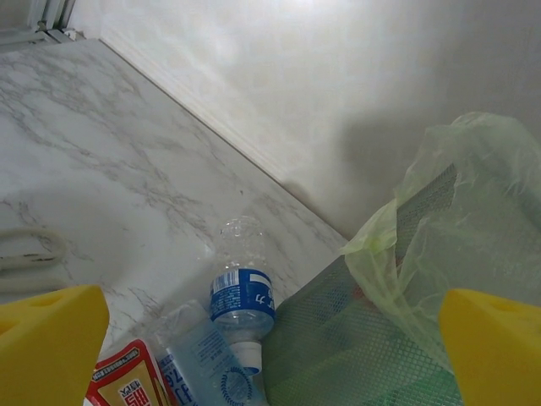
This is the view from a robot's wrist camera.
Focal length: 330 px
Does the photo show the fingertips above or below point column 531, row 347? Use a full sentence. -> In the photo, the fingertips are above point column 531, row 347.
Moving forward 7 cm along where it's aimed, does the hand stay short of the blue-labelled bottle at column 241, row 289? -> yes
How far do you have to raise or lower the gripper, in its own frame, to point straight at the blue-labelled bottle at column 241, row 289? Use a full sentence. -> Shift 15.4 cm down.
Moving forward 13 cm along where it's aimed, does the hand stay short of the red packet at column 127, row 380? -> no
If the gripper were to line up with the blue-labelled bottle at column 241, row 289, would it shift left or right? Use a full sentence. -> The blue-labelled bottle at column 241, row 289 lies to the gripper's left.
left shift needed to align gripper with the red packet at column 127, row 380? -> yes
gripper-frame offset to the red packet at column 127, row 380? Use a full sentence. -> Go 9.2 cm left, 12.7 cm down and 5.5 cm forward.
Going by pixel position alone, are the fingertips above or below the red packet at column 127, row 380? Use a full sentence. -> The fingertips appear above the red packet at column 127, row 380 in the photo.
